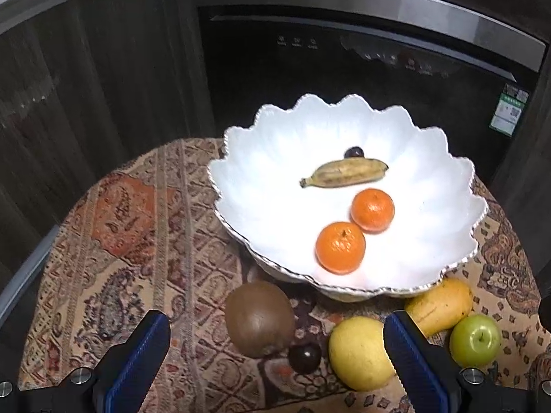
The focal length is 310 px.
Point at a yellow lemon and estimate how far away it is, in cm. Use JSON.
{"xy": [356, 353], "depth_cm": 20.0}
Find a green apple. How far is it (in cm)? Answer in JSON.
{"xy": [474, 339], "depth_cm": 20.1}
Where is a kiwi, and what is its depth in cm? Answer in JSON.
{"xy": [260, 317], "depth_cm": 22.0}
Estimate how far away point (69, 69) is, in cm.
32.5
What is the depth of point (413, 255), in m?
0.290
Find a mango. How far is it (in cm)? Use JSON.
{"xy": [441, 305], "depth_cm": 23.2}
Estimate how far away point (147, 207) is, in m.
0.357
